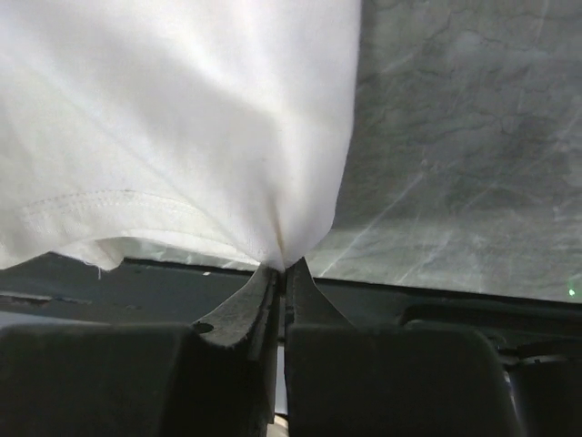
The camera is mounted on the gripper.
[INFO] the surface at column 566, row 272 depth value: 16 cm
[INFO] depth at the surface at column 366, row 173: 13 cm
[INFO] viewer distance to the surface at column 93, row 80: 11 cm
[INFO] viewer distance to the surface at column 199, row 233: 16 cm
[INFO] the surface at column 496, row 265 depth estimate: 16 cm
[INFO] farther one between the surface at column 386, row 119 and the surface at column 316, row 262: The surface at column 316, row 262
